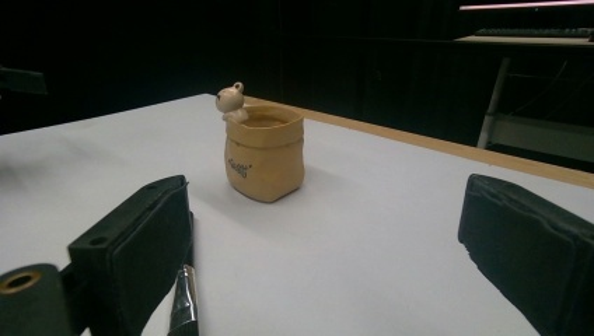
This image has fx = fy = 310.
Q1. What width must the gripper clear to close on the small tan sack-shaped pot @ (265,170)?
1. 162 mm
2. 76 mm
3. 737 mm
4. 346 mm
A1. 2.

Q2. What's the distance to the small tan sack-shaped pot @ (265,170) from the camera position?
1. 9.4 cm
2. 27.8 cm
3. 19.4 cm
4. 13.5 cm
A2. 2.

